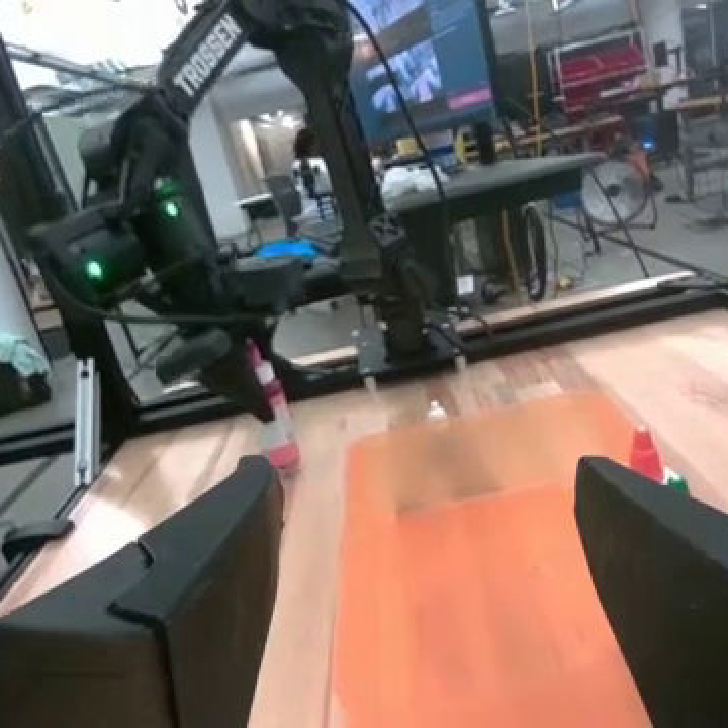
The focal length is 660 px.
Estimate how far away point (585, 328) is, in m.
0.758
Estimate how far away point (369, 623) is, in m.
0.384
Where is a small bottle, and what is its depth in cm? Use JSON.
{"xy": [278, 441], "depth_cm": 58.4}
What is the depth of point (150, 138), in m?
0.490
